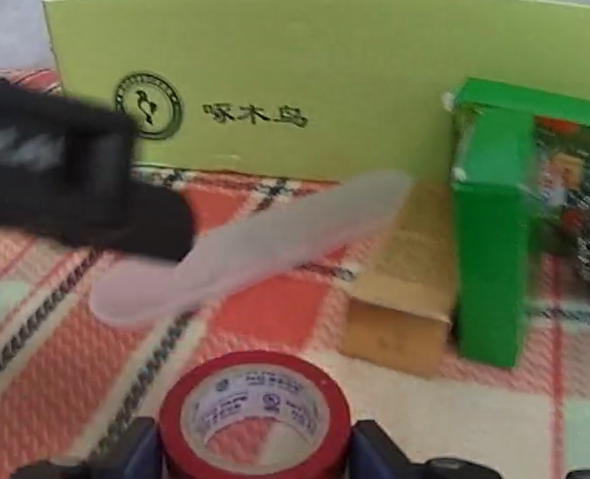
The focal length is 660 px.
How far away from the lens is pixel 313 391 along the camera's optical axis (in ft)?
0.462

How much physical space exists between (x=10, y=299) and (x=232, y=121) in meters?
0.121

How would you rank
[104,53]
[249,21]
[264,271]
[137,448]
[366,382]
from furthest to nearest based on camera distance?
[104,53] → [249,21] → [264,271] → [366,382] → [137,448]

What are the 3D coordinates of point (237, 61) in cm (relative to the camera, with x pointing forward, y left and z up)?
(26.5, 2.3, 7.4)

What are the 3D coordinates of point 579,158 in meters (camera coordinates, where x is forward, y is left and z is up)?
(0.214, -0.099, 0.029)

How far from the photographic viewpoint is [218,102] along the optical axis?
279 mm

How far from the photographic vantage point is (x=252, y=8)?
249 millimetres

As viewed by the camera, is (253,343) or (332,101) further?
(332,101)

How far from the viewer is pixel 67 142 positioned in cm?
9.1

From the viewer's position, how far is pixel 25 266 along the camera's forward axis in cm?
24.2

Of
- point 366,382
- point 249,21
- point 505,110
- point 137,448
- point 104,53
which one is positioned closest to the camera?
point 137,448

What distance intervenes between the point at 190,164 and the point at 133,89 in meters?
0.044

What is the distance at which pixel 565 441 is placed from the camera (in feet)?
0.538

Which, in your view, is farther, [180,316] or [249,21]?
[249,21]

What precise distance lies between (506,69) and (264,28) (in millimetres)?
95

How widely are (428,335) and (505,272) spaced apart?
28mm

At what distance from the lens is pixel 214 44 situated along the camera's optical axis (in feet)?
0.862

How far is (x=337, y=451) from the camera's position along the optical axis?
5.08 inches

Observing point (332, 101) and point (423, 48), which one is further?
point (332, 101)

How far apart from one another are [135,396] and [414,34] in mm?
162

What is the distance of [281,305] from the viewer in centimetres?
21.8

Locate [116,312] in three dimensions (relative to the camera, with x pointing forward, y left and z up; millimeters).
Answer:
(215, 60, -24)

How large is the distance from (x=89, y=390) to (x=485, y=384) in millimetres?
117
